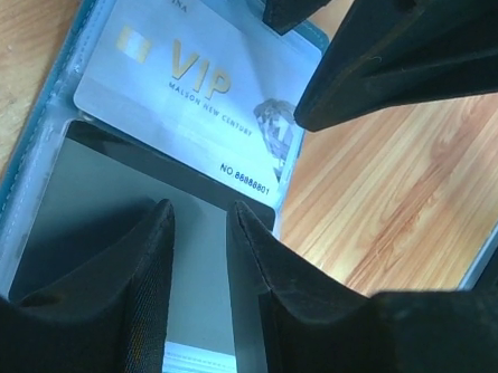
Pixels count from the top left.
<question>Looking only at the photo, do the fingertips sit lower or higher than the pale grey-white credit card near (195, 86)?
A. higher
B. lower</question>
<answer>B</answer>
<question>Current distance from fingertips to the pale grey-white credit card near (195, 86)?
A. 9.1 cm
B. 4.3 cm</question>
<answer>B</answer>
